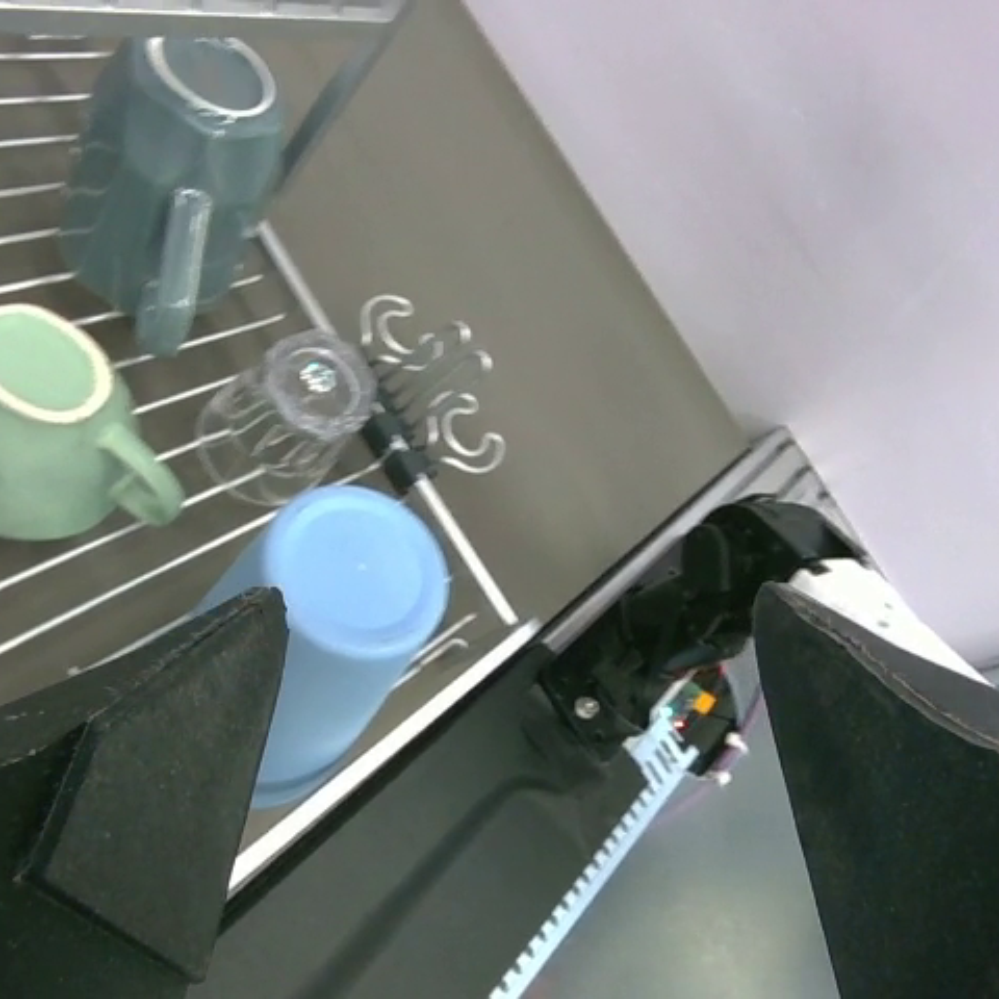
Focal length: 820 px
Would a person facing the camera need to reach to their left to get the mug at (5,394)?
No
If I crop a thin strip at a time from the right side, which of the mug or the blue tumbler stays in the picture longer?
The mug
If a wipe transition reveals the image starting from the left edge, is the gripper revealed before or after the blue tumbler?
After
